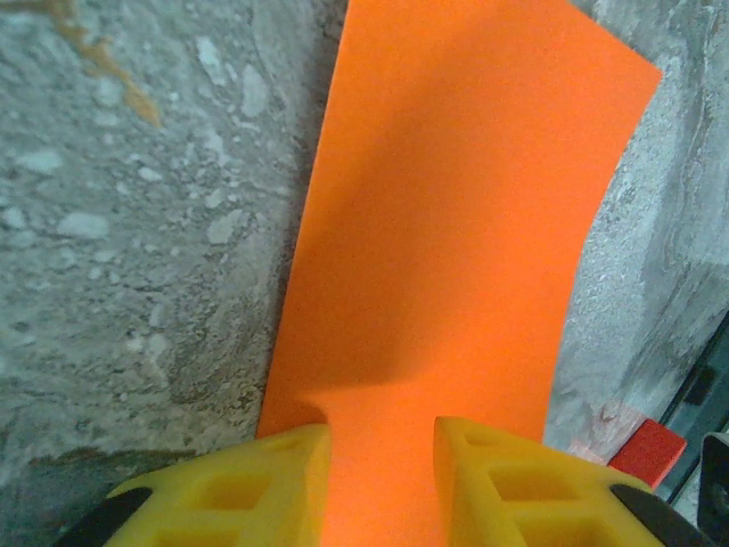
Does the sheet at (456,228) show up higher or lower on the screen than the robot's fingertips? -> The sheet at (456,228) is higher in the photo.
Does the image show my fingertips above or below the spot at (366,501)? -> In the image, the fingertips are above the spot at (366,501).
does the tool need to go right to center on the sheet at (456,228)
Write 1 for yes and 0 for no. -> 1
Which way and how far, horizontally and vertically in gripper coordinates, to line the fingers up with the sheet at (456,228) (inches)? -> The gripper should go 0.6 in to the right and 1.6 in up.
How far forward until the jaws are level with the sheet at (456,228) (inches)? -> Still 0.6 in.
